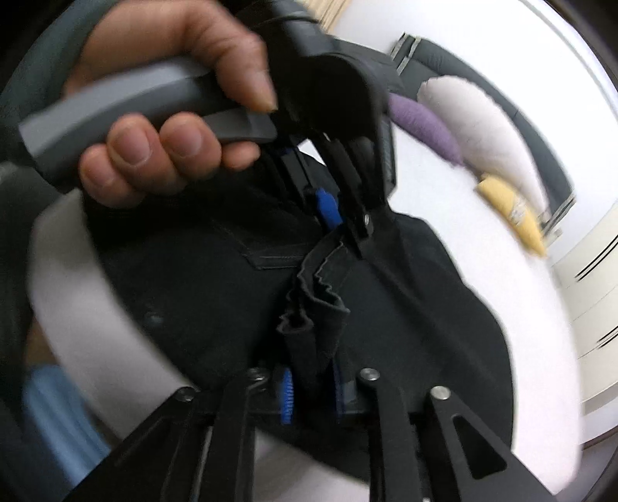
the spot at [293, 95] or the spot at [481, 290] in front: the spot at [293, 95]
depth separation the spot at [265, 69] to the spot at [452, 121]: 719 mm
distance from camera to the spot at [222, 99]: 82 mm
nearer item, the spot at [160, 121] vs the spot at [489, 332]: the spot at [160, 121]
